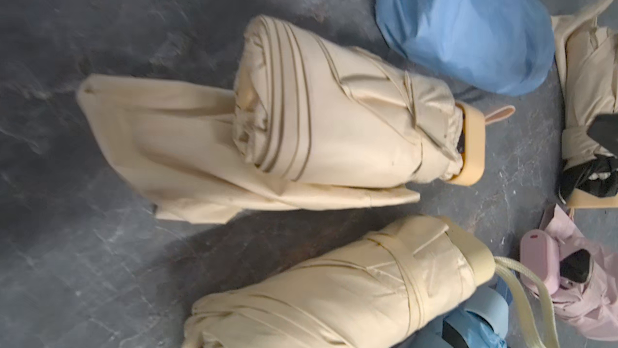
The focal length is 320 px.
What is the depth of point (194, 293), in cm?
15.8
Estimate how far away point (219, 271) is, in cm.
16.4
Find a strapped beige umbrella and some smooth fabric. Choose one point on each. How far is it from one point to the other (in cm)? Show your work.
Strapped beige umbrella: pixel (331, 127), depth ≈ 13.9 cm
Smooth fabric: pixel (457, 16), depth ≈ 18.4 cm
Difference in the image plane ≈ 9.8 cm
Depth difference = 18.4 - 13.9 = 4.5 cm
Distance = √(difference in the image plane² + depth difference²) = √(9.8² + 4.5²) = 10.8 cm
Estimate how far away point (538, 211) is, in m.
0.35
